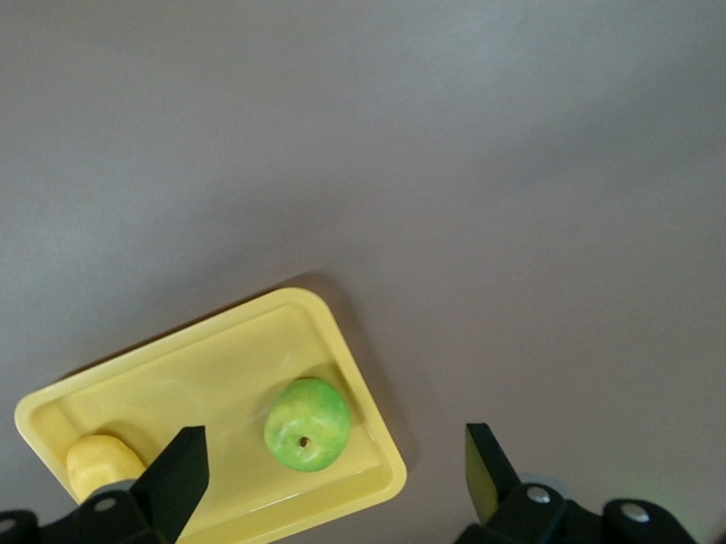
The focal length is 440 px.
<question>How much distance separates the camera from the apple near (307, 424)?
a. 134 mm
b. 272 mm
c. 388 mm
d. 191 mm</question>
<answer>c</answer>
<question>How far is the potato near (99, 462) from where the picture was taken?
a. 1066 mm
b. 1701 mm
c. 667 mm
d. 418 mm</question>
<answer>d</answer>
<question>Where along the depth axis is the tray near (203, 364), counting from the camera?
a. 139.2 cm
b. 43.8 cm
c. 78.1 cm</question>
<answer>b</answer>
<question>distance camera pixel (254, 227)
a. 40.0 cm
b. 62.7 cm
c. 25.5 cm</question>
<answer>a</answer>
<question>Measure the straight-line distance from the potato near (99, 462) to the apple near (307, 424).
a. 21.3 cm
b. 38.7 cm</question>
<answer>a</answer>
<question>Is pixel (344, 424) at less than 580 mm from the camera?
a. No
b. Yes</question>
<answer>b</answer>
